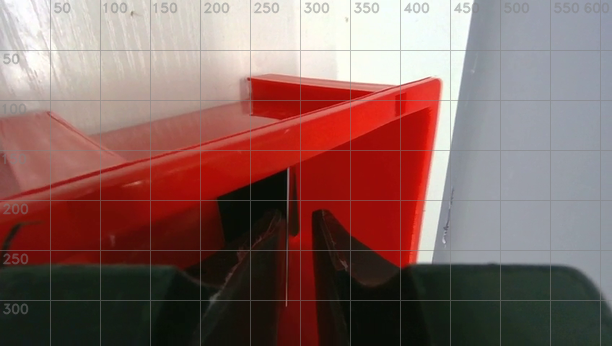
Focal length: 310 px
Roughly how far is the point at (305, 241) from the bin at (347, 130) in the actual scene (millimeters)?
125
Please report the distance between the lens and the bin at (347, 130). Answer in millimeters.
87
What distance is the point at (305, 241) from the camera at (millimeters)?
199
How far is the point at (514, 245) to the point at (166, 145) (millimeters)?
474
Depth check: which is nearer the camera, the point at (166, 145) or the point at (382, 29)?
point at (166, 145)
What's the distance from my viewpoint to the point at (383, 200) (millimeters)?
148
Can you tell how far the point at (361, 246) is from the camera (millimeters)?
90
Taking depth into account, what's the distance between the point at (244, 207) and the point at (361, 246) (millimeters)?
83
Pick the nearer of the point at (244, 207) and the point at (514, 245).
point at (244, 207)
